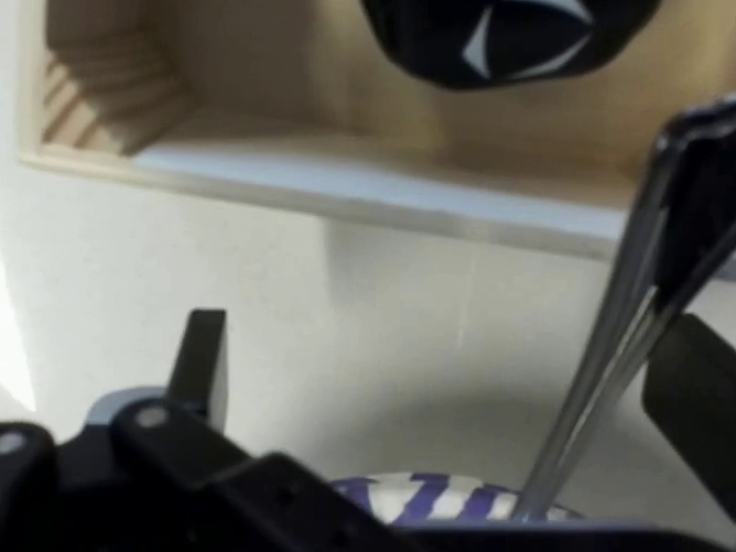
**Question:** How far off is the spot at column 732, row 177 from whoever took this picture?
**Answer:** 11.3 centimeters

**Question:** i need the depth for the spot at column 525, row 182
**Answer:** 15.7 centimeters

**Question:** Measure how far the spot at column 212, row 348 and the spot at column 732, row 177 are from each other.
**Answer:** 8.3 centimeters

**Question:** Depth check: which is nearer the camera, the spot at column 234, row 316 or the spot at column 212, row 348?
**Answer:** the spot at column 212, row 348

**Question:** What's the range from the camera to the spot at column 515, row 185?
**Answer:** 15.3 centimeters

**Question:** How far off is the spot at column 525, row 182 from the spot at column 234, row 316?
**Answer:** 8.2 centimeters

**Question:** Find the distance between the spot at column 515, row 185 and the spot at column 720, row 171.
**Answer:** 4.5 centimeters

